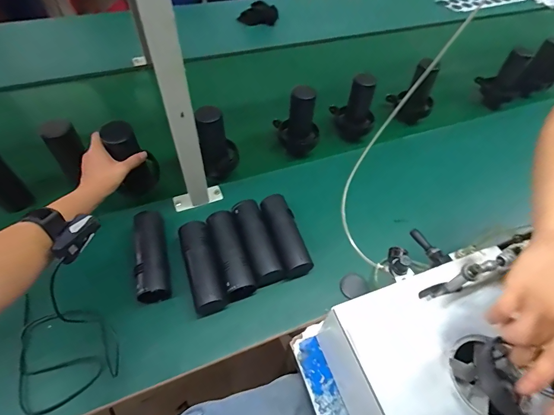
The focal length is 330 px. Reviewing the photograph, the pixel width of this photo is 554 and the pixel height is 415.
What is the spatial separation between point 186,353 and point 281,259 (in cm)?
23.5

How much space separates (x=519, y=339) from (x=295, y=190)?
52.8 centimetres

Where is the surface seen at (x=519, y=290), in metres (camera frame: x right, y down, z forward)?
(0.275, 0.094, 0.371)

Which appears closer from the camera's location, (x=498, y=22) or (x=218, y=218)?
(x=218, y=218)

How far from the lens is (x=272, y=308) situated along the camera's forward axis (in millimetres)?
630

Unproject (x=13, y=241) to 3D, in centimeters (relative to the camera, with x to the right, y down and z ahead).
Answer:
(-32.8, 4.3, 42.5)

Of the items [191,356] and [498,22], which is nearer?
[191,356]

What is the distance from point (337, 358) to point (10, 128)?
46.24 inches

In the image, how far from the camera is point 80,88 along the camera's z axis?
3.362ft

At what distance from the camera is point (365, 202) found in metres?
0.860

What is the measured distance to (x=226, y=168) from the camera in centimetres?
73.6

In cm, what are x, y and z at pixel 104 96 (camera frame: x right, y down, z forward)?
(-54.9, -35.6, 108.0)

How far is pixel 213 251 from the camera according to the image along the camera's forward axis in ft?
1.979

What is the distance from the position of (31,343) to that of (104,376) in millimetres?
129

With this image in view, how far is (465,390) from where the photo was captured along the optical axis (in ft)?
1.445

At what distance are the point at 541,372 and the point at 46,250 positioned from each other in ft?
1.943

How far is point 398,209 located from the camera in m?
0.855

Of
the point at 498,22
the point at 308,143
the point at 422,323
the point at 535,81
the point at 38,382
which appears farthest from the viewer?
the point at 498,22

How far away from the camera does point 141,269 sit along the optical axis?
23.00 inches

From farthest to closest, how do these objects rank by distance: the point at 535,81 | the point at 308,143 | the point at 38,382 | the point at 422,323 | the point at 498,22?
1. the point at 498,22
2. the point at 535,81
3. the point at 308,143
4. the point at 38,382
5. the point at 422,323

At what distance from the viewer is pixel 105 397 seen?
547mm

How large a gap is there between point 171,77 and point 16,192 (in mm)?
417

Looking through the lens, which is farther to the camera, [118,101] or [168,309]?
[118,101]
